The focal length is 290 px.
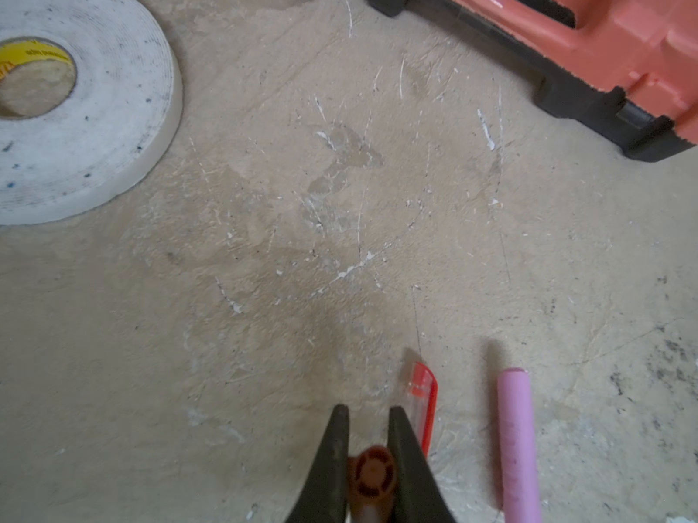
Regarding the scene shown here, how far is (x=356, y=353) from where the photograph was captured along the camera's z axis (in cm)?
13.0

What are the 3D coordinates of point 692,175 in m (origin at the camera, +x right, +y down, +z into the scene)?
(0.220, -0.051, 0.172)

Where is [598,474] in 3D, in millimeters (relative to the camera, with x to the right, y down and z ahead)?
(113, 90, 126)

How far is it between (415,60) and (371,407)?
0.593 ft

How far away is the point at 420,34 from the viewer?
0.179m

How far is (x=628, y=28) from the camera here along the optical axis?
120mm

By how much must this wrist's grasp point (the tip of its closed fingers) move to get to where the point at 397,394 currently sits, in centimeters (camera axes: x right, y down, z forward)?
(1.6, 0.4, 3.3)

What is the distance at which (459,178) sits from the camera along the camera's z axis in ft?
0.513

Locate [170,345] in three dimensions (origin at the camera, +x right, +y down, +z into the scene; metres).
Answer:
(-0.072, 0.032, 0.125)

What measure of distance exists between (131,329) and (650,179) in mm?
287

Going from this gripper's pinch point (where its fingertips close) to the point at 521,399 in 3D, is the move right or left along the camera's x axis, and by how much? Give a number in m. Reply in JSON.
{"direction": "right", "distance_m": 0.065}

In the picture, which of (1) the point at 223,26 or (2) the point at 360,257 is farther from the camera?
(1) the point at 223,26

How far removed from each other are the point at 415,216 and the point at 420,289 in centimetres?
3.5

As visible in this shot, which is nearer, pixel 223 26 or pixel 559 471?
pixel 559 471

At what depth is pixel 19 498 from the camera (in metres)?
0.110

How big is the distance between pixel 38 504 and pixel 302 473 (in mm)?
90

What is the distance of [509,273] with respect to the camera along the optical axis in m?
0.146

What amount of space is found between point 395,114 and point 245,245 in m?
0.105

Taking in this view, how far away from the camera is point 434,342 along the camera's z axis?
5.27 inches

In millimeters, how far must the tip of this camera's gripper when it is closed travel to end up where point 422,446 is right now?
43

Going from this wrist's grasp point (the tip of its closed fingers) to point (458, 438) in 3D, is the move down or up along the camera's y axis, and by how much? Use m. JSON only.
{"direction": "down", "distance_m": 0.022}

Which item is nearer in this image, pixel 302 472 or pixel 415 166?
pixel 302 472

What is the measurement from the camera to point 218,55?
16.1cm

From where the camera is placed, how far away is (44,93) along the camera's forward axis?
144mm

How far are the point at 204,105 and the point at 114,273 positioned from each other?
8.6 cm
